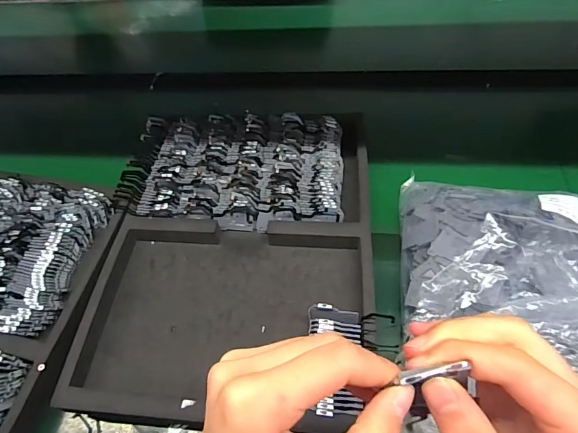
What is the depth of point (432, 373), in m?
0.142
